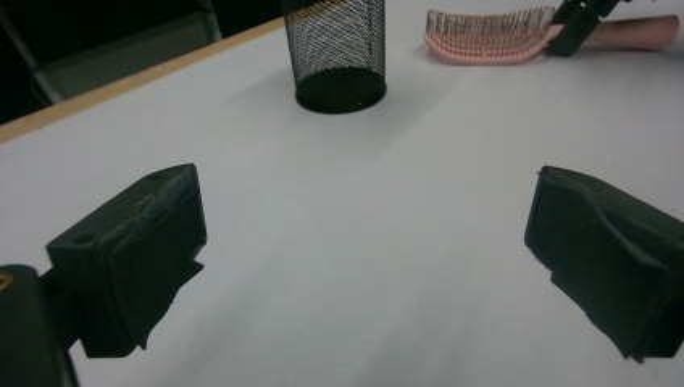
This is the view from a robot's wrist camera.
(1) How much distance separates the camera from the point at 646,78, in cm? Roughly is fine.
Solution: 30 cm
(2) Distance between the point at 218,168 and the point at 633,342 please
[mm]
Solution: 234 mm
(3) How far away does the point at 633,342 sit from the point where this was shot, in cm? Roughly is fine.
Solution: 6 cm
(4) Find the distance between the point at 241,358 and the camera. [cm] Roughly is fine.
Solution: 14 cm
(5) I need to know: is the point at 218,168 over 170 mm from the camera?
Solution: yes
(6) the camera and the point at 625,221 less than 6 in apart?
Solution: yes
